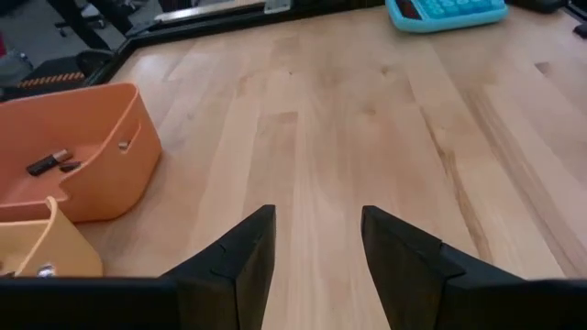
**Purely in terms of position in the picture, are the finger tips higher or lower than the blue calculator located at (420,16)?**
Lower.

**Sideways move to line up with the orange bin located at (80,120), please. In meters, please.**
0.273 m to the left.

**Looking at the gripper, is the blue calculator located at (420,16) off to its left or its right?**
Right.

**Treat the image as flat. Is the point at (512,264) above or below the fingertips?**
Below.

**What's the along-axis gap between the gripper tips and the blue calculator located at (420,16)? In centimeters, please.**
38.2 cm.

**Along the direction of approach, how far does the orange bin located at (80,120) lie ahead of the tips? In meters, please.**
0.258 m.

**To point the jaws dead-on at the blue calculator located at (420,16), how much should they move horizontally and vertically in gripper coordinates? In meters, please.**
0.170 m to the right, 0.117 m up.

